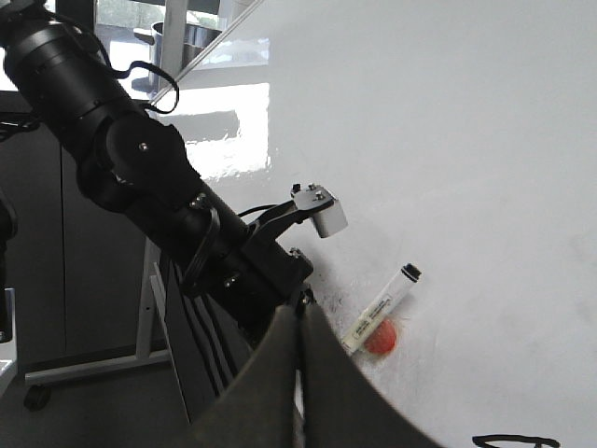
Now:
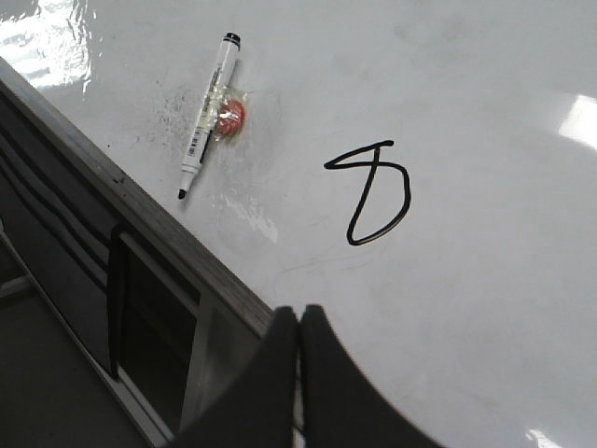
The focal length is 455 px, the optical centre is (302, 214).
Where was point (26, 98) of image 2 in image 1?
hidden
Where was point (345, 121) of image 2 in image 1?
[504, 395]
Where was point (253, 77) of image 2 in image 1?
[411, 304]
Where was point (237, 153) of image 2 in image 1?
[381, 382]
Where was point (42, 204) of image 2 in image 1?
[199, 322]
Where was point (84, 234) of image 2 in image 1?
[225, 369]
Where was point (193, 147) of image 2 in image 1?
hidden
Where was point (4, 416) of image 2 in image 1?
out of view
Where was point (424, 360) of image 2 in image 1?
out of view
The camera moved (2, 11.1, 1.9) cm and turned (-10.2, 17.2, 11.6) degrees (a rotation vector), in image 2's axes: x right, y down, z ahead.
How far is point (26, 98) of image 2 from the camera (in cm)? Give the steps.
Match in image 1: hidden, so can't triangulate
Estimated depth: about 47.8 cm
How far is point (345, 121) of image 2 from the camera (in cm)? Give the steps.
Match in image 1: (504, 395)
Lens distortion: small
Corrected for the turn = (504, 395) rotated by (10.2, -17.2, -11.6) degrees = (371, 270)
Shift in y = 270 - 121 = 149 px
Pixels from centre = 270 - 214 = 56 px
Depth = (focal length * move down - pixels from centre * move ahead) / shift = (455 * 11.1 - 56 * 1.9) / 149 = (5050.5 - 106.4) / 149 = 4944.1 / 149 = 33.2 cm
